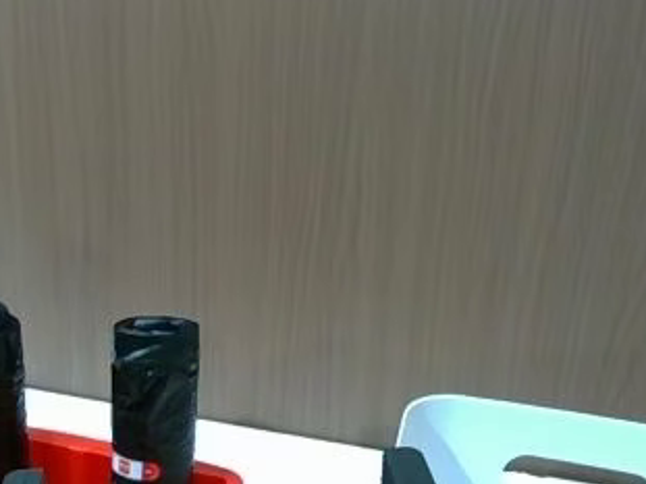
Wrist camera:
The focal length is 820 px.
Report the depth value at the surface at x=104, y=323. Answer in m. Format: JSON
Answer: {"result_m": 0.635}
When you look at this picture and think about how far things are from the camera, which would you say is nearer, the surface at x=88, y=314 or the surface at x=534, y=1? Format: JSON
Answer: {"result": "surface at x=534, y=1"}
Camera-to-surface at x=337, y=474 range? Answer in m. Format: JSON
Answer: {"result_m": 0.597}
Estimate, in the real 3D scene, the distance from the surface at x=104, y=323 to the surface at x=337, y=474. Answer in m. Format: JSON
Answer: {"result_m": 0.212}
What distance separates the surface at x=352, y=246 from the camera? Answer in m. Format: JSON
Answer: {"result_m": 0.585}
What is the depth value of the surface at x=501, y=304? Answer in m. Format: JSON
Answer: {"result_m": 0.582}
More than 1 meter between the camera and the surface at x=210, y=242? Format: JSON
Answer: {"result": false}
